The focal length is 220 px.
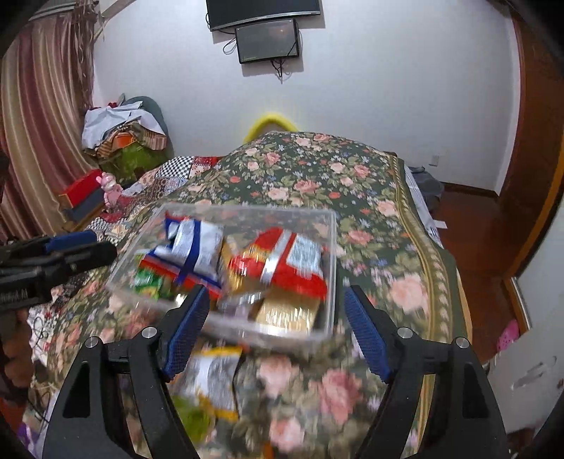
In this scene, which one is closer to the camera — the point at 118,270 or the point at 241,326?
the point at 241,326

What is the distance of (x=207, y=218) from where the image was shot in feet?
0.984

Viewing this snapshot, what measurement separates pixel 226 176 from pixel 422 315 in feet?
1.771

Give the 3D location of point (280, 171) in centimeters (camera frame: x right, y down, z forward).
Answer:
(1.3, -17.4, 58.7)

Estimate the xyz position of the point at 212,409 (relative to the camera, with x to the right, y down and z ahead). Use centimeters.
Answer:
(-6.0, 16.5, 15.0)

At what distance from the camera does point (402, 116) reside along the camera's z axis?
118.4cm

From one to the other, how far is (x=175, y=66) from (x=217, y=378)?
1.853 meters

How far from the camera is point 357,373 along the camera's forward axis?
0.183 meters

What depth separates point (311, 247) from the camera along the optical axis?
23.9cm

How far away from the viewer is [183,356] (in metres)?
0.072

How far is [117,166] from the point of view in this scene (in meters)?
1.254

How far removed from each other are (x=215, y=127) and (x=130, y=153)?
0.677m

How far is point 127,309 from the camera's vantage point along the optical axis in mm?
258

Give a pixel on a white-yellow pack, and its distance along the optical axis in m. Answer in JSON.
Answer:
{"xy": [212, 378], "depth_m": 0.167}

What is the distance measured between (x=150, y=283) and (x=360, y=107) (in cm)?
154.5

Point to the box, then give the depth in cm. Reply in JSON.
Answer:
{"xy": [331, 247], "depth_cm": 21.9}

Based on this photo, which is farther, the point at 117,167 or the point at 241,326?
the point at 117,167

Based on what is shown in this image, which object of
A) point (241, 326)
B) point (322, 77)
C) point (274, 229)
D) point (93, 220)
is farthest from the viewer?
point (322, 77)

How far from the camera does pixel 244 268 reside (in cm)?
19.9
